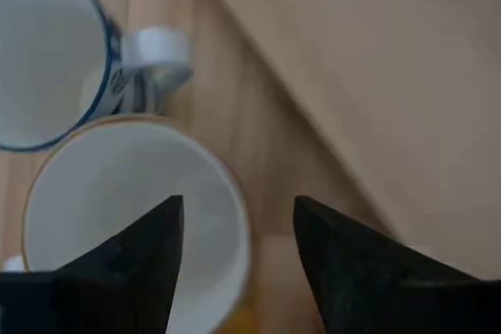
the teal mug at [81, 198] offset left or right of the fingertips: 6.1 centimeters to the left
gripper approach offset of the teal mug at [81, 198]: 1.5 centimeters
